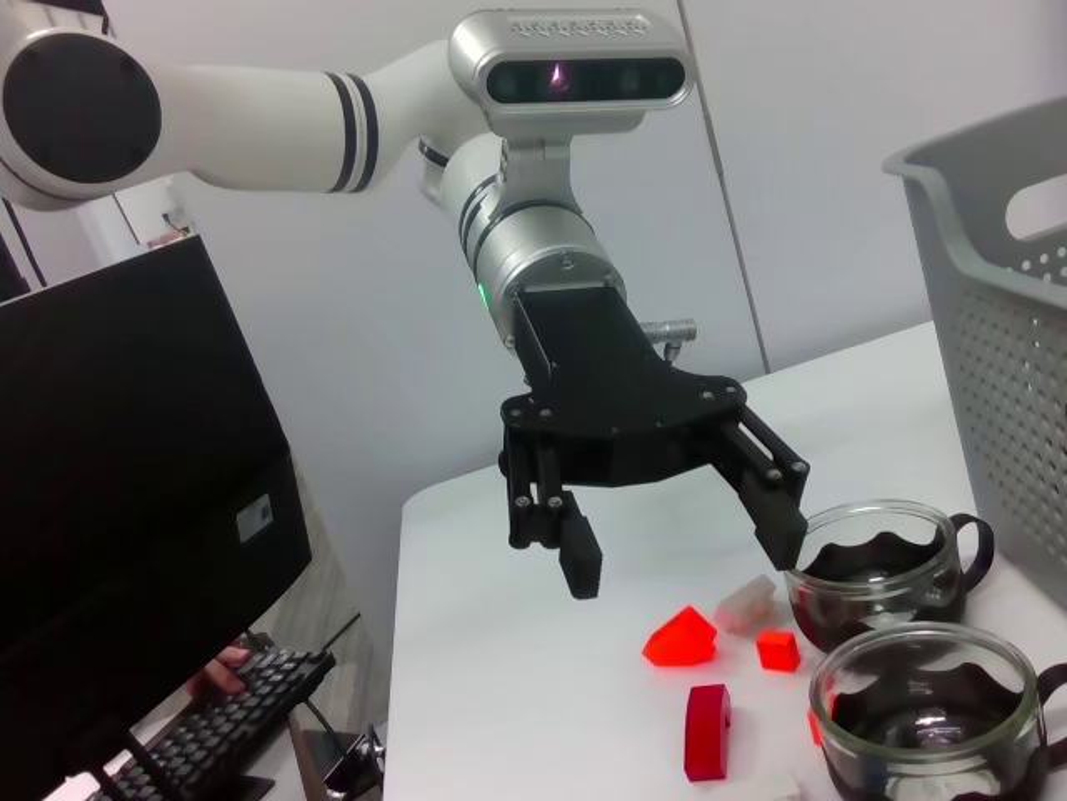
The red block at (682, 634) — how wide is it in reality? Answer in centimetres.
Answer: I'd put it at 3.3 cm.
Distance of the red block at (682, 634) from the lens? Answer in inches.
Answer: Roughly 19.1 in.
